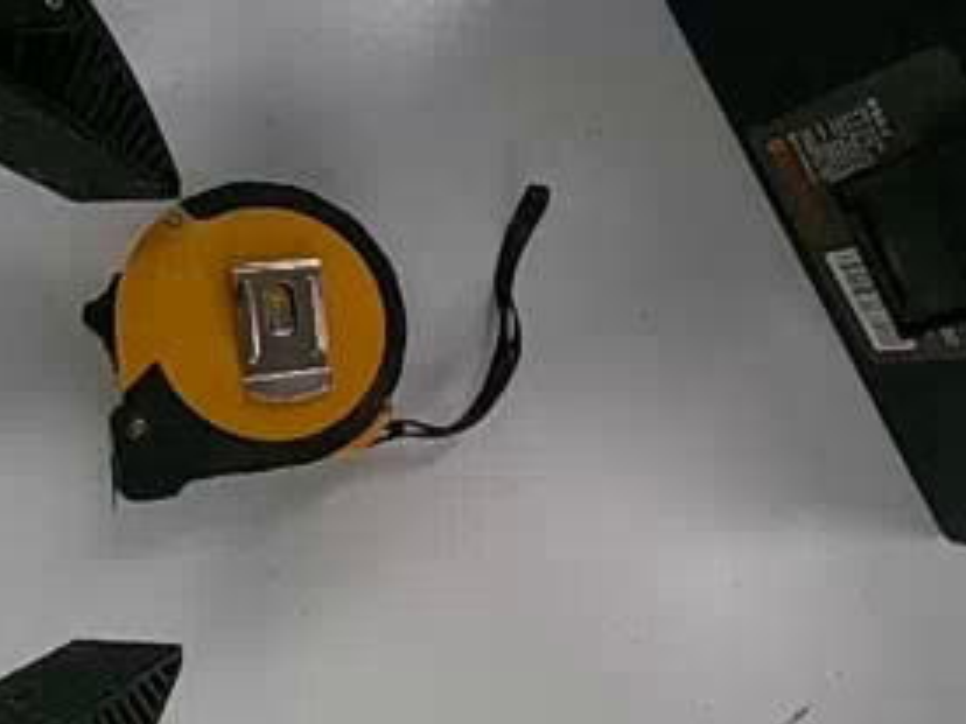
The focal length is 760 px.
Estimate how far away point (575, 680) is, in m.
0.27
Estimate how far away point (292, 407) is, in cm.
19.1
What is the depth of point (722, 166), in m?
0.30
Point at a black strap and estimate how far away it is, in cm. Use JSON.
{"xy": [404, 428], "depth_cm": 22.3}
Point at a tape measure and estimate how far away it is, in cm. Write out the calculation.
Location: (250, 313)
Edges: (300, 191), (356, 451)
Apparent size = √((356 − 300)² + (451 − 191)²) = 266 px
Physical size ≈ 6.9 cm
Depth = focal length × physical size ÷ apparent size = 760 × 6.9 ÷ 266 = 19.7 cm
